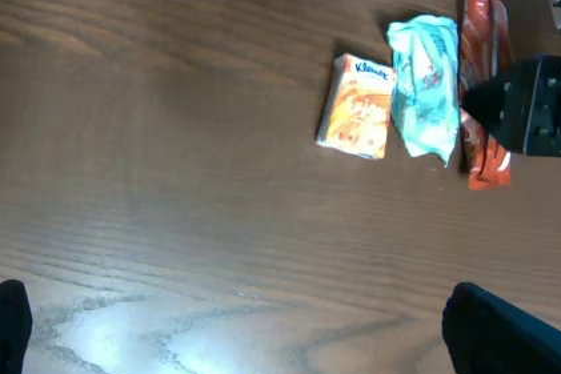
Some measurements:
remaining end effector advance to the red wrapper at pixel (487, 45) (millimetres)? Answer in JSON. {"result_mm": 293}
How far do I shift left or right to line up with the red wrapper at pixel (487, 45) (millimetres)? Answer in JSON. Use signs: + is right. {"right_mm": 210}
